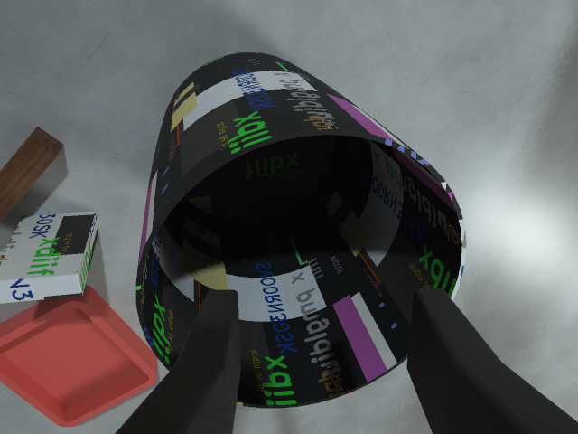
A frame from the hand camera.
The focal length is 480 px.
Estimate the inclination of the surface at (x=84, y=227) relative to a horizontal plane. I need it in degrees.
90°.
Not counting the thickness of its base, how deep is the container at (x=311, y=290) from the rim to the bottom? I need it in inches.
5.5in.
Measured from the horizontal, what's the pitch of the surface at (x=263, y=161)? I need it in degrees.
0°.
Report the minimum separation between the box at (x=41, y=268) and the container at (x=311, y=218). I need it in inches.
1.9in.
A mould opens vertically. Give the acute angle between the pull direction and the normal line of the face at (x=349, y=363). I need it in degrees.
90°.
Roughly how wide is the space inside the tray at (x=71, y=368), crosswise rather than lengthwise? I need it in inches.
2.8in.
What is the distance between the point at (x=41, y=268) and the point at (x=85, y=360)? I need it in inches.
5.0in.
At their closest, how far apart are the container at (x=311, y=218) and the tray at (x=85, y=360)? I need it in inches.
3.5in.
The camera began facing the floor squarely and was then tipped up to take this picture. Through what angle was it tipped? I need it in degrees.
31°.
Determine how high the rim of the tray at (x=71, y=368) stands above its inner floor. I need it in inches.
0.5in.
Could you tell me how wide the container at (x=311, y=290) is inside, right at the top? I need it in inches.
4.4in.
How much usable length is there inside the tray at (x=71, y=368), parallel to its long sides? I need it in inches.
3.2in.
